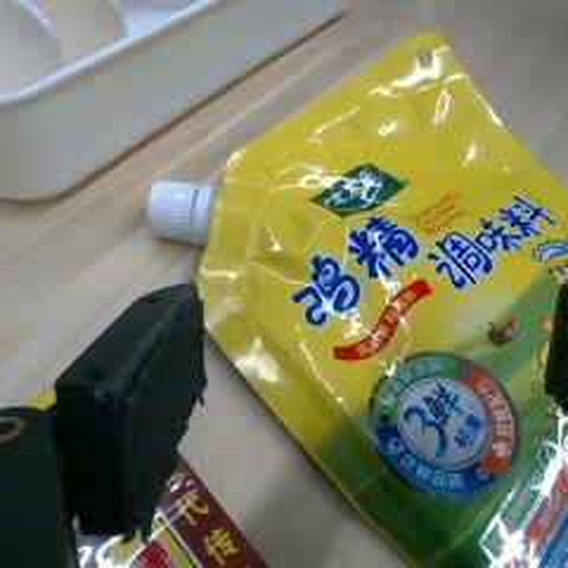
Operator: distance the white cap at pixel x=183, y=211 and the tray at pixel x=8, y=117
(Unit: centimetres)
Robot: They're about 6 centimetres apart.
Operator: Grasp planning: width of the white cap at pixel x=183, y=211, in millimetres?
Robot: About 21 millimetres, judging by the image.
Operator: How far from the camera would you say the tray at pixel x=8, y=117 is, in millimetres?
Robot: 145 millimetres from the camera.
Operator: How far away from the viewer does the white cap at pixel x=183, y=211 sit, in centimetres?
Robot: It's 17 centimetres away.
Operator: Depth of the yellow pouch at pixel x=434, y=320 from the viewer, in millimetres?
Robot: About 162 millimetres.
